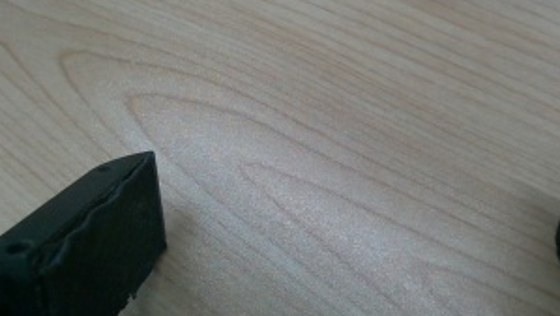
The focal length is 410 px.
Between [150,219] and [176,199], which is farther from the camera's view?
[176,199]

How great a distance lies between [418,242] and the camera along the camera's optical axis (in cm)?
9.3

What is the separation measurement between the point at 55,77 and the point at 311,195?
0.083 meters

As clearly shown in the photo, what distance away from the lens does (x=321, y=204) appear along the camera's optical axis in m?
0.099

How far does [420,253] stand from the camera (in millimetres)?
92

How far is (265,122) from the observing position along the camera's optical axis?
0.110 m

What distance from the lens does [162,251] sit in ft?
0.319

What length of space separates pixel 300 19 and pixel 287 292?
80 mm

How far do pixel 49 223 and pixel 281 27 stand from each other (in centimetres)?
8.6

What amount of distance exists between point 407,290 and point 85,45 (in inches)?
4.48

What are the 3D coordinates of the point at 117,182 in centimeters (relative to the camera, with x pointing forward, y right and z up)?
(7.3, -2.8, -0.4)

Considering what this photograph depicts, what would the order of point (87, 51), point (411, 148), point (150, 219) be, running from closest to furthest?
point (150, 219) < point (411, 148) < point (87, 51)

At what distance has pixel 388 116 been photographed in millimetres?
107

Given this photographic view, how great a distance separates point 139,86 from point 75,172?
0.029 m

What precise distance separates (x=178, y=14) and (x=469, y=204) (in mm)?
102

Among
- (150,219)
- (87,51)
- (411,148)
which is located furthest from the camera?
(87,51)

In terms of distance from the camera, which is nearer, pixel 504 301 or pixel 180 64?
pixel 504 301

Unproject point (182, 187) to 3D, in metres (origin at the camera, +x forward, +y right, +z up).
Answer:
(0.105, -0.024, -0.007)

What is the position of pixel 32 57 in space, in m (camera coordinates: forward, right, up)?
(0.127, -0.073, 0.030)

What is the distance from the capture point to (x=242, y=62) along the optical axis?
0.120 m

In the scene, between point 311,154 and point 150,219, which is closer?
point 150,219

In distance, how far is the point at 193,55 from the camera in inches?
4.81

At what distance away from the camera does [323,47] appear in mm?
119
